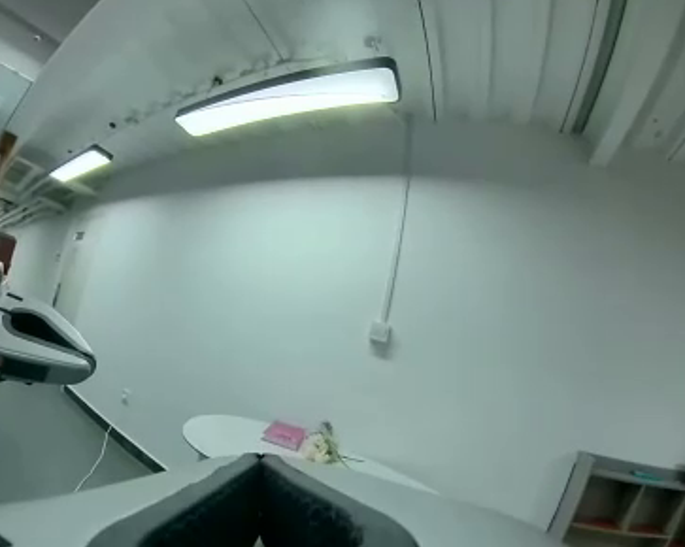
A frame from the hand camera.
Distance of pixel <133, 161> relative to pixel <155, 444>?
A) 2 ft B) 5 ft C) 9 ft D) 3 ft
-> C
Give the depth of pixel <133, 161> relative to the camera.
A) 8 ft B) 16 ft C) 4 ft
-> A
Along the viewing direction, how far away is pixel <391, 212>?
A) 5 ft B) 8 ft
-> A
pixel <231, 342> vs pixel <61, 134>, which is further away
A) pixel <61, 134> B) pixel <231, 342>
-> A
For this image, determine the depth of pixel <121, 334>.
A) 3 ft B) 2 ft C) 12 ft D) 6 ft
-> D
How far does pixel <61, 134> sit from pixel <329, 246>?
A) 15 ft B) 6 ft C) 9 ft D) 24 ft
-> C
